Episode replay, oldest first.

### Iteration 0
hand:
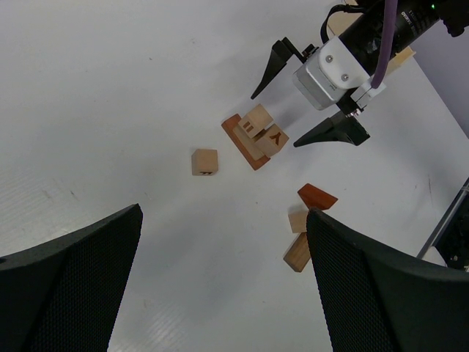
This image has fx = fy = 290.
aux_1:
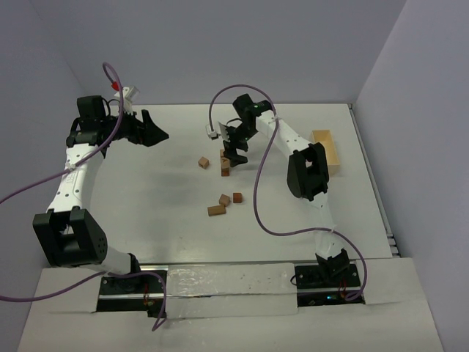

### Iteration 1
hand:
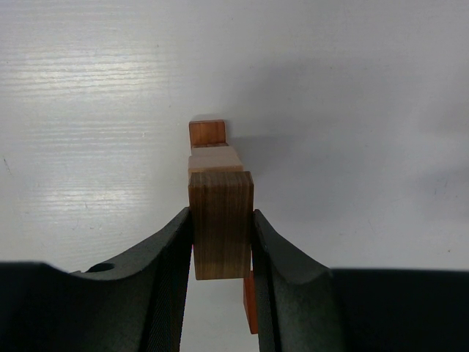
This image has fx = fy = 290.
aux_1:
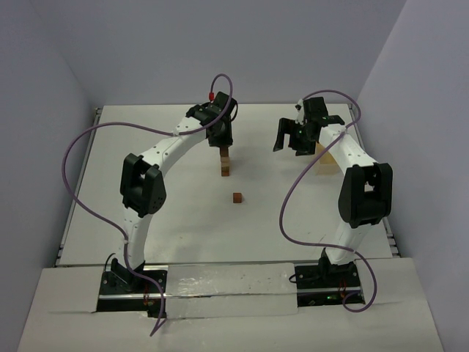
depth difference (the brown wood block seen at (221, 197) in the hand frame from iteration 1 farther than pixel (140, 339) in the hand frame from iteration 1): 2.8 inches.
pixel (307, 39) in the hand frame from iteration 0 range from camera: 22.6 inches.
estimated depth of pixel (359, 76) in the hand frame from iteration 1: 10.0 inches.
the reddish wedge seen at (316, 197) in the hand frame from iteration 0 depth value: 18.1 inches.
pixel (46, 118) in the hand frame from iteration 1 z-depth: 9.2 inches.
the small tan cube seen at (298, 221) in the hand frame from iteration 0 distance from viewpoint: 17.2 inches.
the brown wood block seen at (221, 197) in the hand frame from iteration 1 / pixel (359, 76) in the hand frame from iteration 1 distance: 7.6 inches.
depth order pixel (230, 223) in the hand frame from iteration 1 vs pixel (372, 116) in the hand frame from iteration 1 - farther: Pixel (372, 116) in the hand frame from iteration 1.
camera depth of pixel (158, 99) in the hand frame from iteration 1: 9.4 inches.
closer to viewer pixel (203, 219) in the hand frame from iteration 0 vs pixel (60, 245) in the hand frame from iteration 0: Pixel (60, 245) in the hand frame from iteration 0.
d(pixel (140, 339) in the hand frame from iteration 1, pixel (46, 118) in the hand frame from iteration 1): 8.9 inches.
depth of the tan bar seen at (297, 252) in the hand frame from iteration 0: 17.0 inches.
